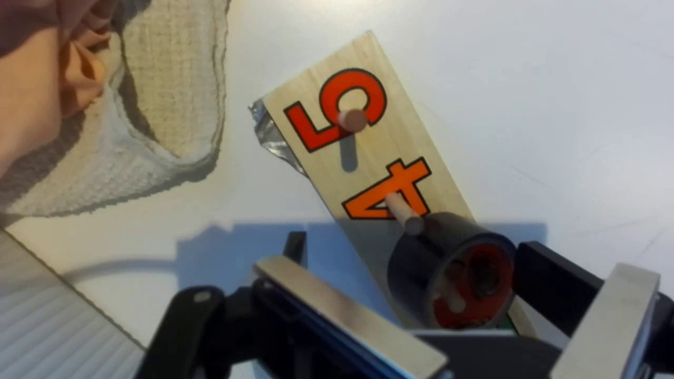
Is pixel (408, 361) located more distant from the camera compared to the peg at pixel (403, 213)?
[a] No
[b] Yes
a
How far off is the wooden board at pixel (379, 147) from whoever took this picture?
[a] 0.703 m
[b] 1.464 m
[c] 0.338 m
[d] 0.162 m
d
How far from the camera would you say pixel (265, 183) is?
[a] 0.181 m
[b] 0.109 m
a
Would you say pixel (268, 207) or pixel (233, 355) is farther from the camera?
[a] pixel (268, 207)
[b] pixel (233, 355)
a
